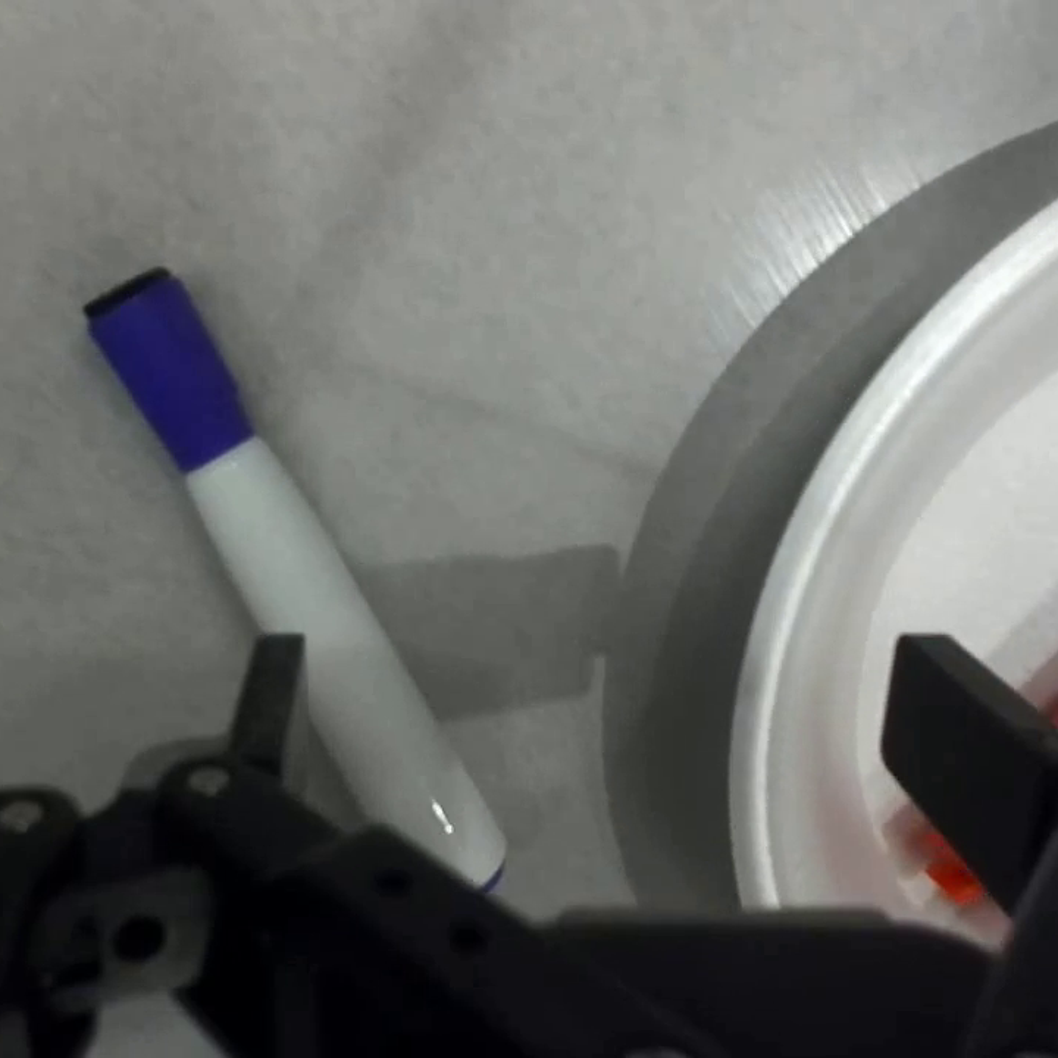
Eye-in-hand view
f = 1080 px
Q: how wide the blue-purple cap at (172, 375) is (cm)?
A: 1.6
Q: Tell me the actual length of the blue-purple cap at (172, 375). Use cm.
A: 3.2
Q: Length of the straight line joining the blue-purple cap at (172, 375) and the plate at (813, 617) (cm)?
A: 11.8
Q: For this image, determine the depth of the plate at (813, 617). Use cm.
A: 18.9
